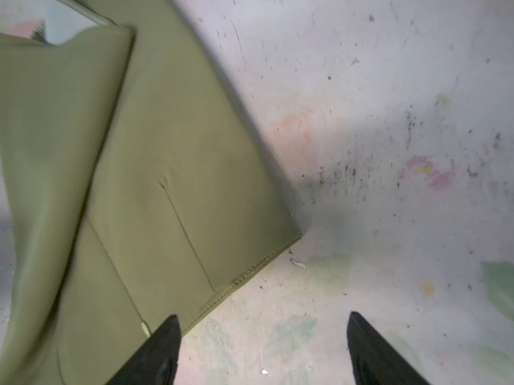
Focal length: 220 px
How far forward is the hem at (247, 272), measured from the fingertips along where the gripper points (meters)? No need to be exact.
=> Still 0.07 m.
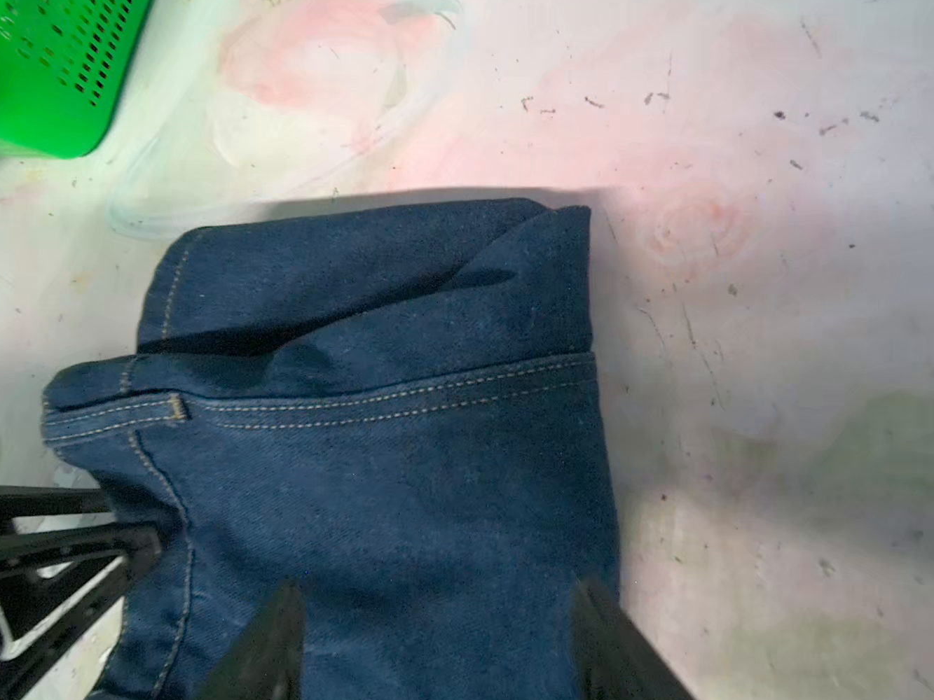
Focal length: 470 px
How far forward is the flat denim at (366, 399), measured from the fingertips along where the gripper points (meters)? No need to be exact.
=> Still 0.07 m.
